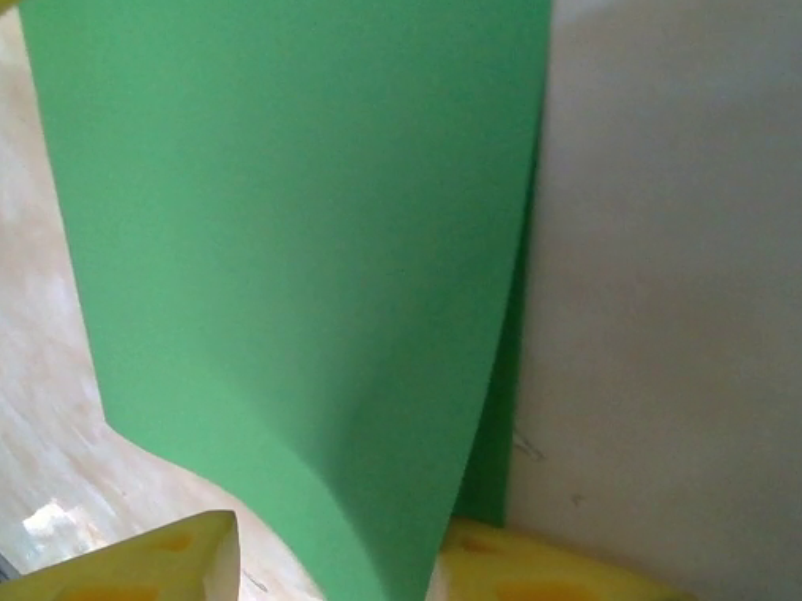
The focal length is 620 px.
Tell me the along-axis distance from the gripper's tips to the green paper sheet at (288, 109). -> The green paper sheet at (288, 109) is 16 mm ahead.
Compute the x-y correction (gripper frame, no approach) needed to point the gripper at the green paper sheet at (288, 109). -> To center the green paper sheet at (288, 109) on the tool axis, the gripper moves 5 mm left and 60 mm up.
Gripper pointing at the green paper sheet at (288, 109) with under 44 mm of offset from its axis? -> No.
